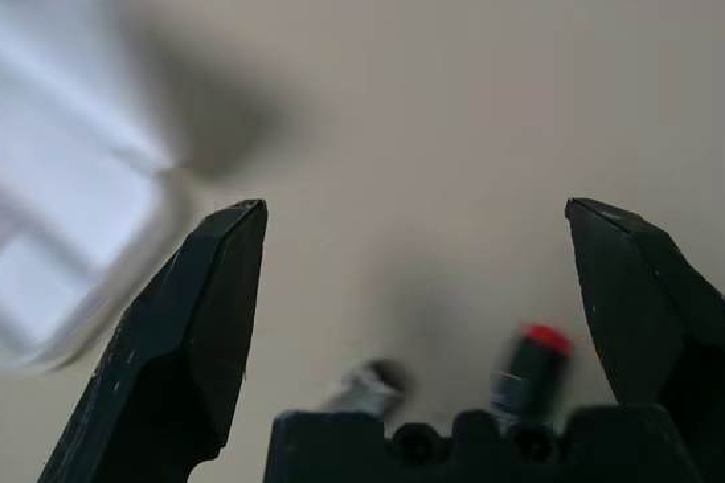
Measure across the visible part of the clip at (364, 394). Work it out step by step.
True span ~ 2.0 cm
Endpoints: (346, 376), (389, 417)
Span in the image = sqrt((389 - 346)**2 + (417 - 376)**2) = 59 px
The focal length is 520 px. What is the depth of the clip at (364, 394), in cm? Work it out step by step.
Depth = focal length * true span / span in the image = 520 * 2.0 / 59 = 17.6 cm
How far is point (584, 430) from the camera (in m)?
0.061
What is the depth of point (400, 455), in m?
0.060
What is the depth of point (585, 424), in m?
0.061
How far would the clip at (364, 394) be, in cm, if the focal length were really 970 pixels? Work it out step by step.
Depth = focal length * true span / span in the image = 970 * 2.0 / 59 = 32.9 cm
